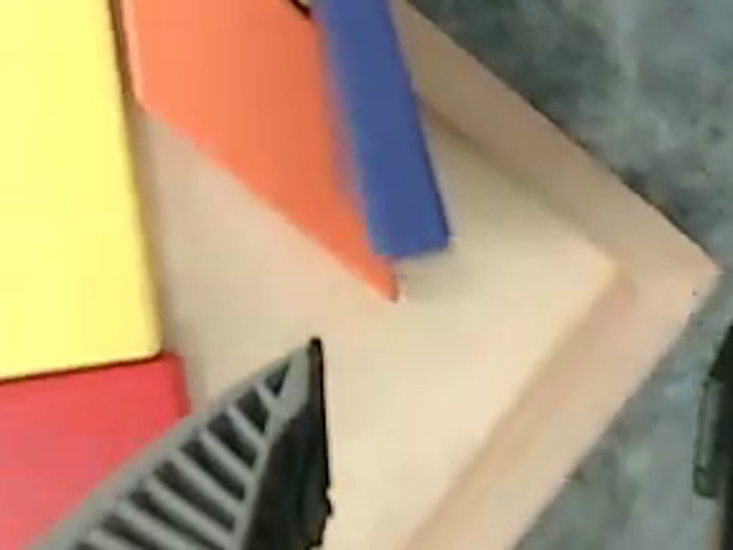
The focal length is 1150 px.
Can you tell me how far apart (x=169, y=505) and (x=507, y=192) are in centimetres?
8.3

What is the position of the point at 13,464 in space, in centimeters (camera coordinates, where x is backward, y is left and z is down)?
(-17.1, 5.1, 2.7)

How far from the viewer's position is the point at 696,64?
0.169 m

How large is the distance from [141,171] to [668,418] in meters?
0.088

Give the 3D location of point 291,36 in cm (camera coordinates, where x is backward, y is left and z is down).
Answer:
(-16.0, 1.0, -3.3)

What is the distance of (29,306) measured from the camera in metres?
0.166

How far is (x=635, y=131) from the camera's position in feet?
0.559

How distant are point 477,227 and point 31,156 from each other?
0.064m

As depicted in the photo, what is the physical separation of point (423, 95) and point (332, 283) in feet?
0.104

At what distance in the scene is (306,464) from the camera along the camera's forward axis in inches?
4.51

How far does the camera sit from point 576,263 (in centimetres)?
16.8

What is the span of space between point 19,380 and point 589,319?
8.3cm

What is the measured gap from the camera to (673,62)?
169 mm

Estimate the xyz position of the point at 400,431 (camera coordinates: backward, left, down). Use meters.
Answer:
(-0.176, -0.005, 0.024)

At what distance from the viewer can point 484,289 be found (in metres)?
0.172

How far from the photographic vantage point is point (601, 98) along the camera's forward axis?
16.9cm

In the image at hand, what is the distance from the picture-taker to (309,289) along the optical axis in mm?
172

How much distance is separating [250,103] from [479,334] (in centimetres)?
4.8
